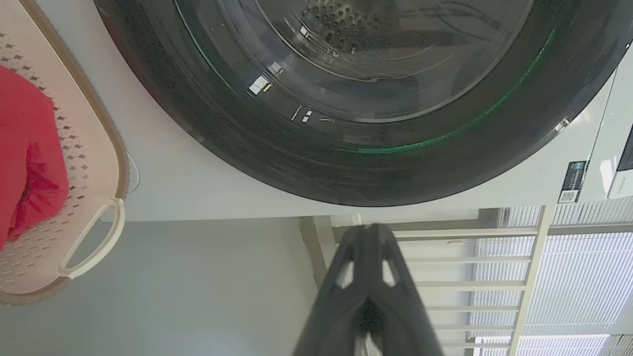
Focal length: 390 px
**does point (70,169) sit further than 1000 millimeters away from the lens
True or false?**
false

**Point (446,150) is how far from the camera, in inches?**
15.5 inches

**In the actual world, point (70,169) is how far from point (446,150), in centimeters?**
42.8 centimeters

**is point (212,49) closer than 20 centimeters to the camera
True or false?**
false

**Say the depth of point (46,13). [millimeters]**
404 millimeters

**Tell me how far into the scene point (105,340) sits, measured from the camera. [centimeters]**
65.9 centimeters

